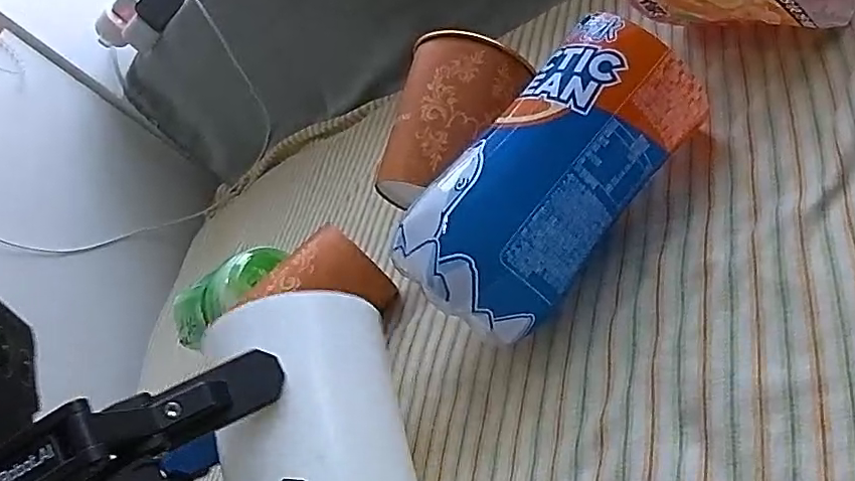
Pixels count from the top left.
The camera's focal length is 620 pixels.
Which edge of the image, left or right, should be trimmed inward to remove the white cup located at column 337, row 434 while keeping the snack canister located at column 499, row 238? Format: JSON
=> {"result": "left"}
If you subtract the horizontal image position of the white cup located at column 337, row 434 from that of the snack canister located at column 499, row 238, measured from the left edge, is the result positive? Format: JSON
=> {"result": "yes"}
